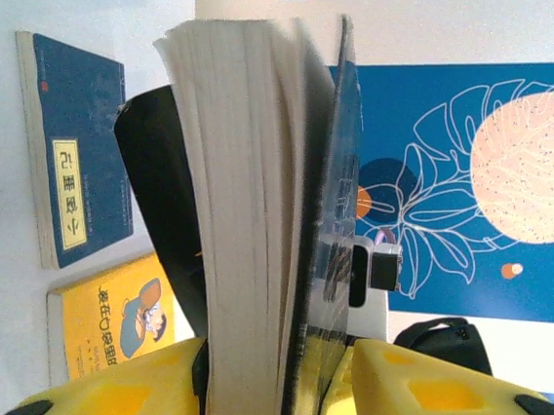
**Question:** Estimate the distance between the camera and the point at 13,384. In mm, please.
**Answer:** ~285 mm

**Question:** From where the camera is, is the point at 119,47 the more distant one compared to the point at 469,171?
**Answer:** no

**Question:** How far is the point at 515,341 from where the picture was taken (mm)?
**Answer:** ~647 mm

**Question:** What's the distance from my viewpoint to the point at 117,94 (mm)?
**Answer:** ~401 mm

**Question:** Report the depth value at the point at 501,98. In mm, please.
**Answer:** ~611 mm

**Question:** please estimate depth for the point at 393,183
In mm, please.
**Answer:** ~652 mm

